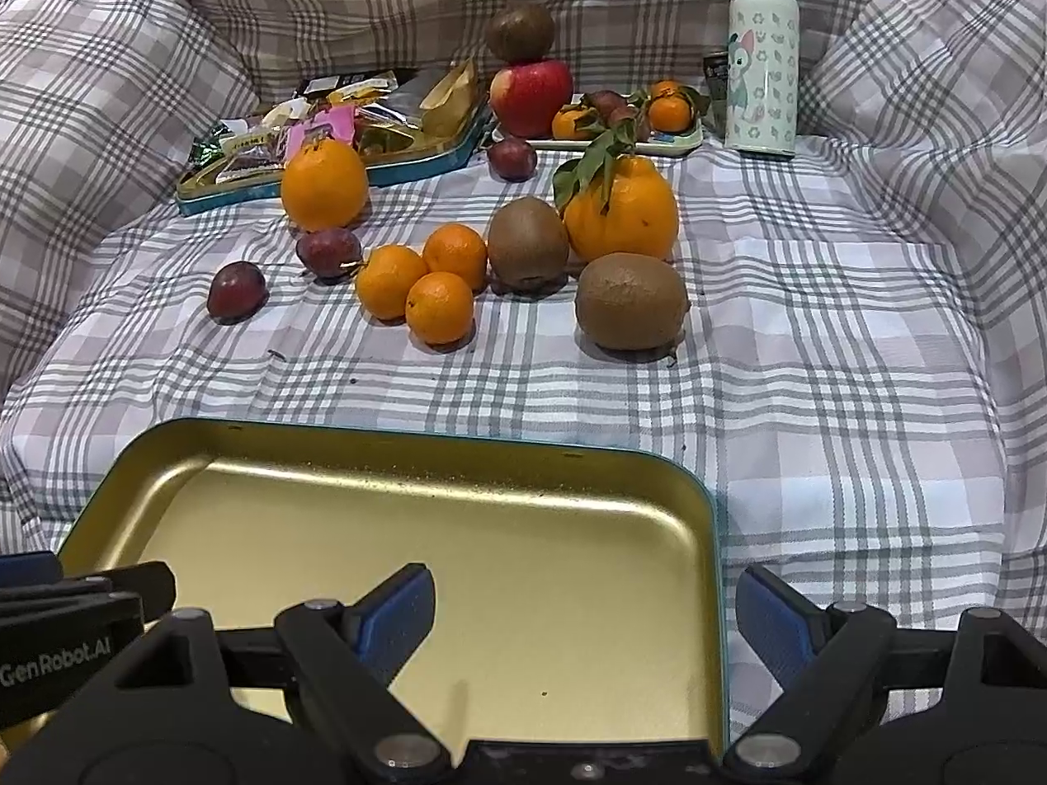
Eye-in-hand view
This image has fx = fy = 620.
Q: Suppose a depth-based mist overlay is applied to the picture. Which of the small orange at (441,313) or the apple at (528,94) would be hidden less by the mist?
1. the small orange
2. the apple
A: 1
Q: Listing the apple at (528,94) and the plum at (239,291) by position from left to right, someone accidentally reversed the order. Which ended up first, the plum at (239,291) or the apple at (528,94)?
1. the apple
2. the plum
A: 1
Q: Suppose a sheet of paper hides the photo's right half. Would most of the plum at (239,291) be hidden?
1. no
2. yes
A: 1
